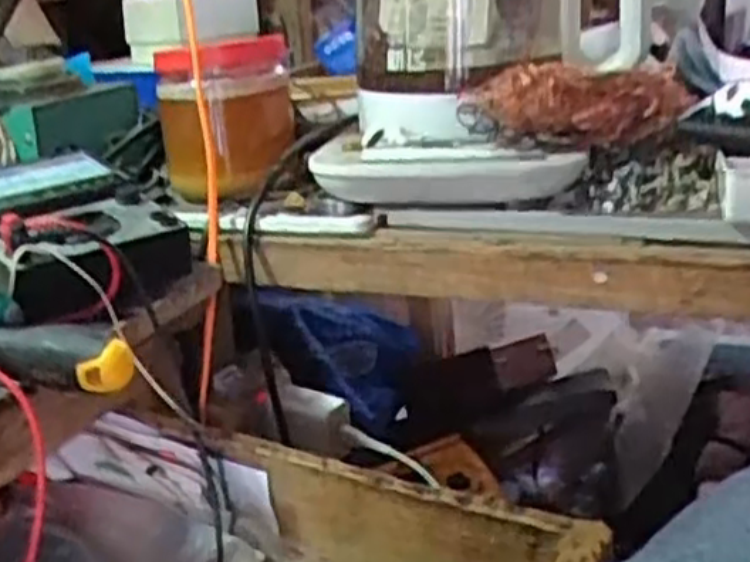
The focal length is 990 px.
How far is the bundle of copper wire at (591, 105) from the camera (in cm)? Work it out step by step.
Edge pixels: (459, 95), (694, 104)
Actual size ≈ 14.0 cm
Size in the image = √((694 − 459)² + (104 − 95)²) = 235 px
Distance from the camera = focal length × actual size / size in the image = 990 × 14.0 / 235 = 59.0 cm
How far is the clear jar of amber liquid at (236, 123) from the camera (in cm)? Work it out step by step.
Edge pixels: (218, 41), (238, 197)
Actual size ≈ 10.7 cm
Size in the image = √((238 − 218)² + (197 − 41)²) = 157 px
Distance from the camera = focal length × actual size / size in the image = 990 × 10.7 / 157 = 67.5 cm
